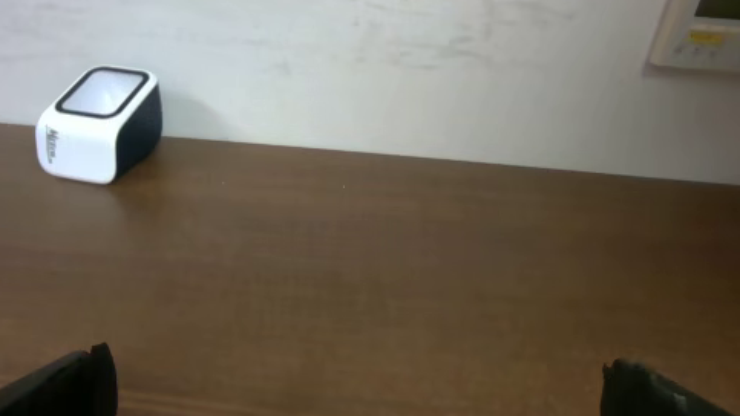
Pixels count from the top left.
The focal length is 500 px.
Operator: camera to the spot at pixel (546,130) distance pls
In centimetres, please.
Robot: approx. 62.6 cm
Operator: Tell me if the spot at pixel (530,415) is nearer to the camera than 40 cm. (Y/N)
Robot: Y
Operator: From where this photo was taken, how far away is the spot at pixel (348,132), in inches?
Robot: approx. 24.6 in
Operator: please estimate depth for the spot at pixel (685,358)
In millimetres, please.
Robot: approx. 367 mm
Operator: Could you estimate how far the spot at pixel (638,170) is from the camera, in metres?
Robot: approx. 0.656 m
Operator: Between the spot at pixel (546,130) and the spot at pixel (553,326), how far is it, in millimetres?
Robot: approx. 317 mm
